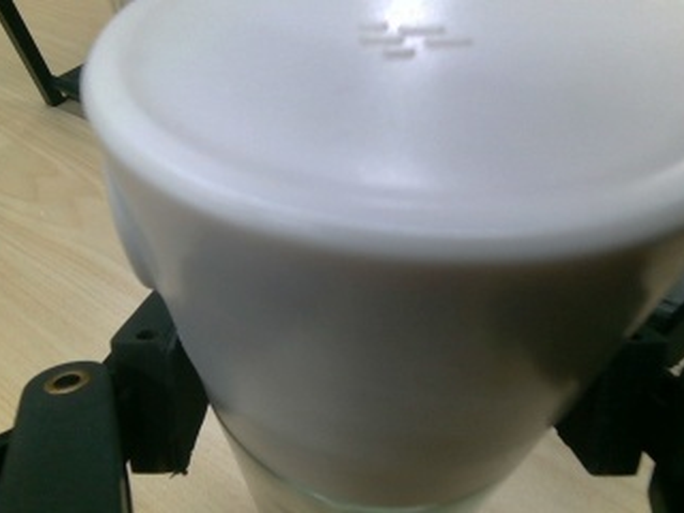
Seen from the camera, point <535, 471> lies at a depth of 15cm.
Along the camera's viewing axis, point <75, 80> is 29cm out.
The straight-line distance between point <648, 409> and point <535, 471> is 9cm.
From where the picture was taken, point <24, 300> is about 20cm away.
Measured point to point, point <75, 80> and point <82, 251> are 14cm apart.
